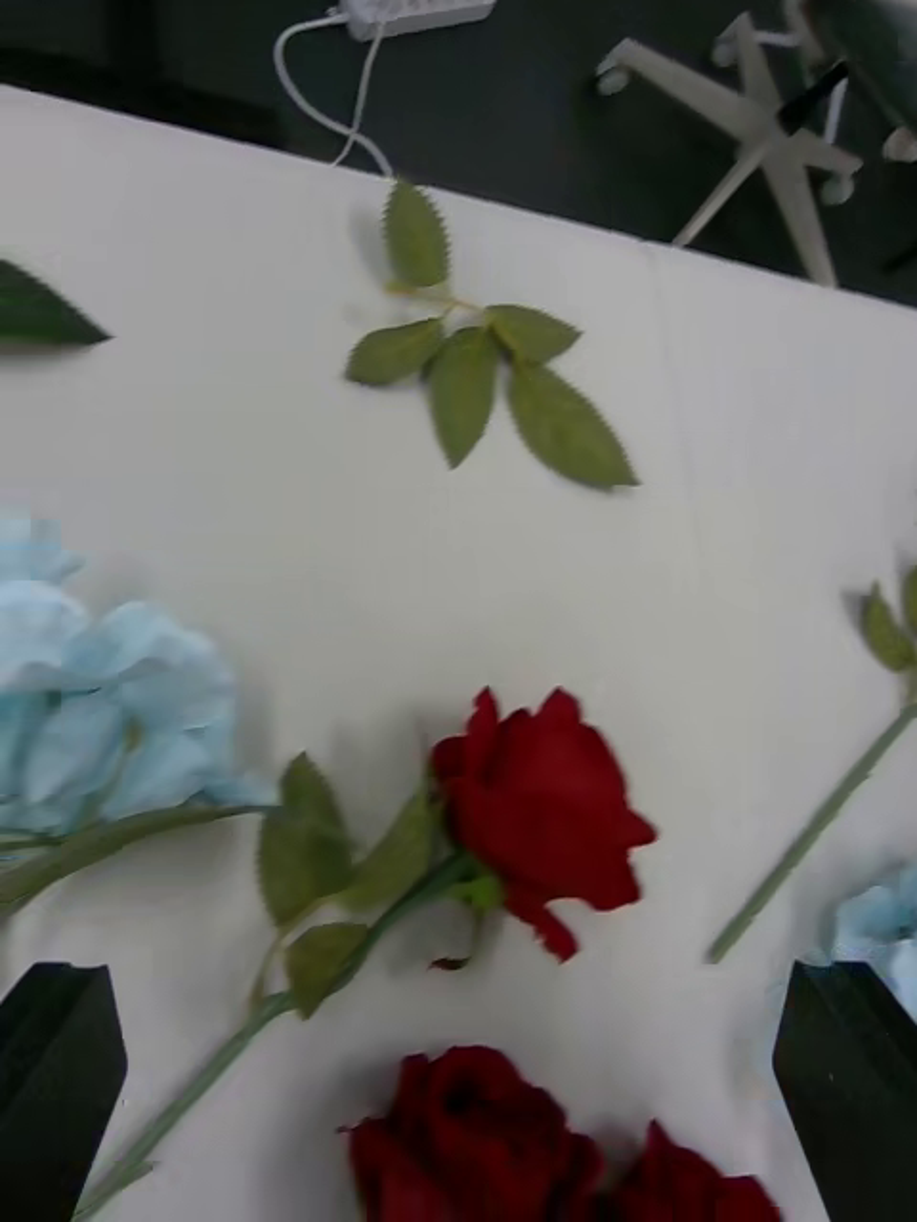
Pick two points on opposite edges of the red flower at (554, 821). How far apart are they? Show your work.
True size: about 8.1 cm
Endpoints: (473, 714), (619, 906)
Size in the image = sqrt((619 - 473)^2 + (906 - 714)^2) = 241 px
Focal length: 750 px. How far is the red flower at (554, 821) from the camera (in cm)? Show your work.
Depth = focal length * true size / size in the image = 750 * 8.1 / 241 = 25.2 cm
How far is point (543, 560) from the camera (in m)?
0.329
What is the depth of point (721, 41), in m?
1.552
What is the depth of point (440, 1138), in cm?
22.9
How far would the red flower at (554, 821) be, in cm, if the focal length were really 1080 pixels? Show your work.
Depth = focal length * true size / size in the image = 1080 * 8.1 / 241 = 36.3 cm
